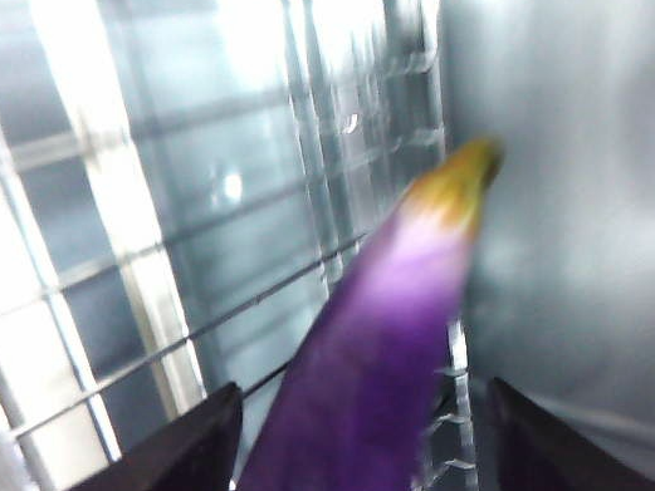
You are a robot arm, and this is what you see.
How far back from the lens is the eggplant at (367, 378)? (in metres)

That's 0.130 metres.

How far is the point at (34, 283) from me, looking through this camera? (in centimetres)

The camera is 17.8 centimetres from the point at (34, 283).

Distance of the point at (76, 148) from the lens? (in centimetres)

The point at (76, 148) sits about 18.2 centimetres away.

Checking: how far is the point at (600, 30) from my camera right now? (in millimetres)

Roughly 226 millimetres.

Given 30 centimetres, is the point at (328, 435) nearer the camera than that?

Yes

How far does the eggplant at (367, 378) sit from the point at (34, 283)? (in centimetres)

roughly 11.0 centimetres

